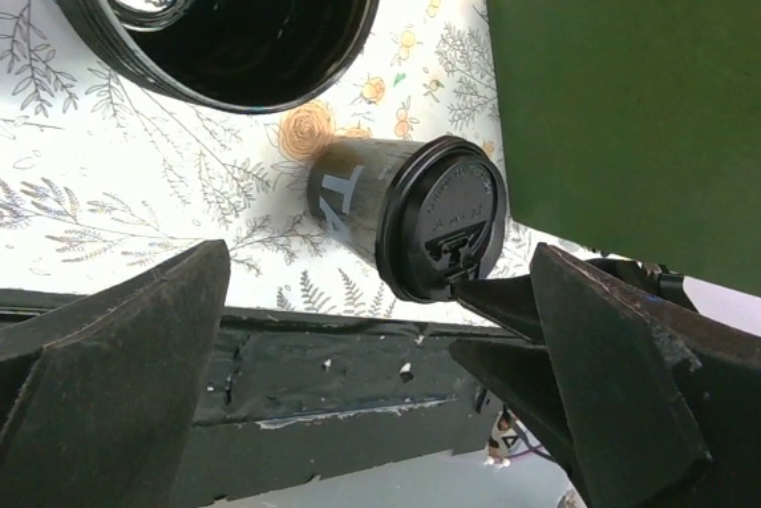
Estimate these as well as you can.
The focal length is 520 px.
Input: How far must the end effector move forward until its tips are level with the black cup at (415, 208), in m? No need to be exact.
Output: roughly 0.07 m
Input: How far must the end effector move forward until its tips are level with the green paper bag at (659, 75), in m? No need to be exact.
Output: roughly 0.18 m
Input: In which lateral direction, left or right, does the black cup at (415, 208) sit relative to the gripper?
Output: right
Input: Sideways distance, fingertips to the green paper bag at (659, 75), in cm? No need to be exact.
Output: right by 17 cm
